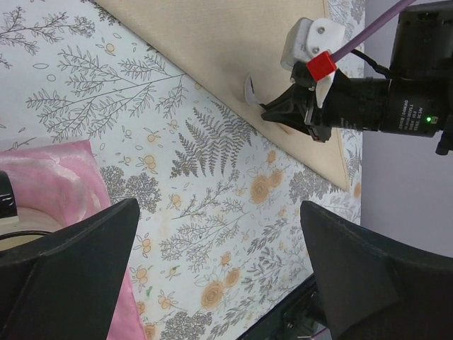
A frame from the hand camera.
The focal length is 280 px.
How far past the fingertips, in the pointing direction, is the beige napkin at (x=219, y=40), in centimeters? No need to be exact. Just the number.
27
